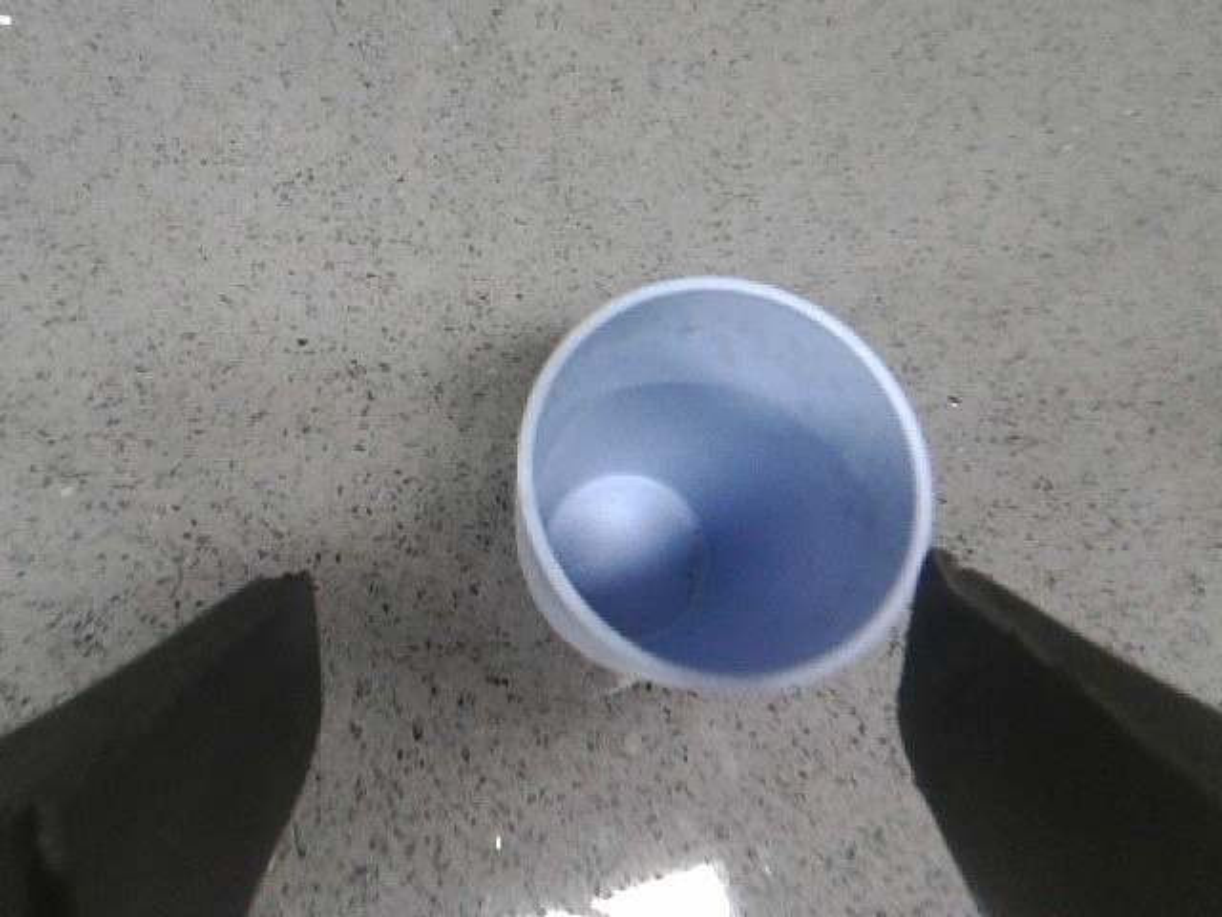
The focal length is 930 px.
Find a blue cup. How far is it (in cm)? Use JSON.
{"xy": [728, 478], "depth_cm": 25.1}
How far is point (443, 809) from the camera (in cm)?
24.3
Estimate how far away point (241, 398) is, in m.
0.27
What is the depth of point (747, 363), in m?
0.21
